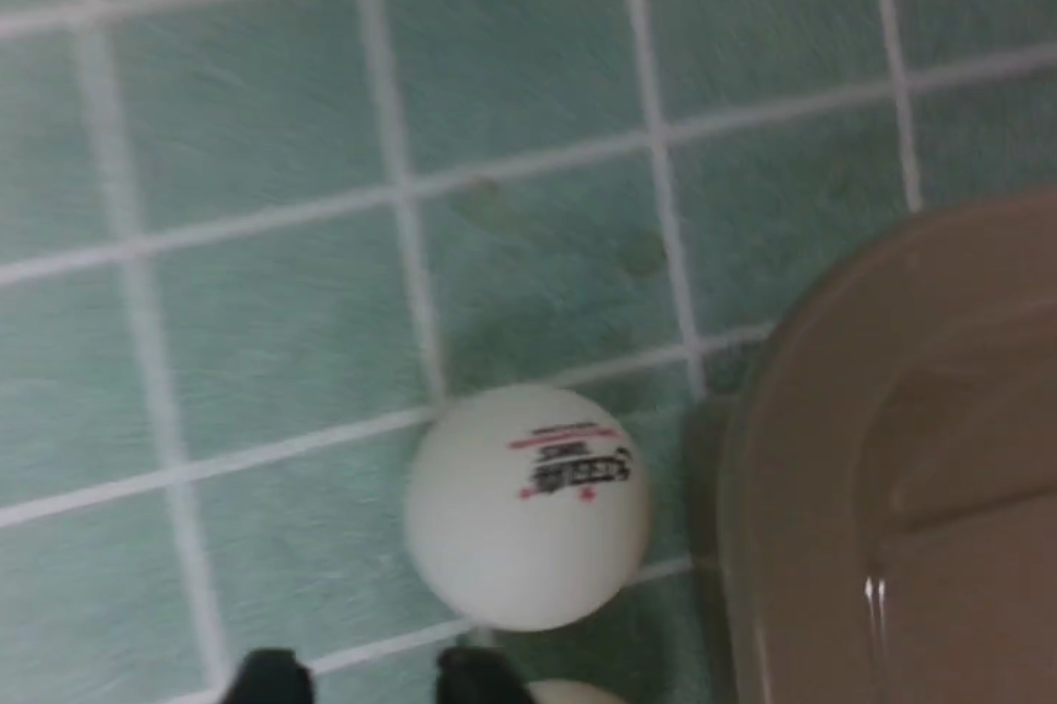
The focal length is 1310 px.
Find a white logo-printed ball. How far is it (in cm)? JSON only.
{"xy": [527, 486], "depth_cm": 20.7}
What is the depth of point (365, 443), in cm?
24.0
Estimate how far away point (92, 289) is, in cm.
23.1
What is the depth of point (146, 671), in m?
0.235
